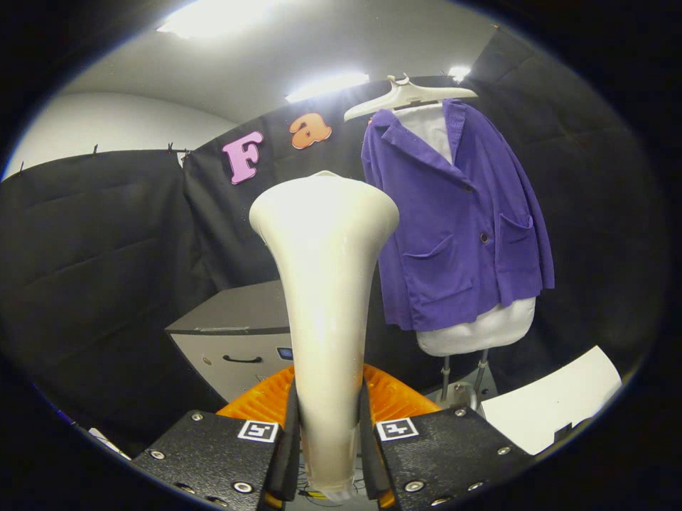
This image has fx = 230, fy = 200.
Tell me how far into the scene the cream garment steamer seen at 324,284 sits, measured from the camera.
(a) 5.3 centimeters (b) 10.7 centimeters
(b)
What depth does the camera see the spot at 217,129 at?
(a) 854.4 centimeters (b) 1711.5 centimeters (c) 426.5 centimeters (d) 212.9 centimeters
(d)
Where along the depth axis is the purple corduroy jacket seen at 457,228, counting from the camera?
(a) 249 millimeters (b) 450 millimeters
(b)
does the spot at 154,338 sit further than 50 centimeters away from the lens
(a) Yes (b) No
(a)
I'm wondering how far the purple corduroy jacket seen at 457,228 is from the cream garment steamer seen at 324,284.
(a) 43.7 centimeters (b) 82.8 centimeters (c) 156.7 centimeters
(a)
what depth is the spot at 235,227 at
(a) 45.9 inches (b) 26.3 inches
(a)
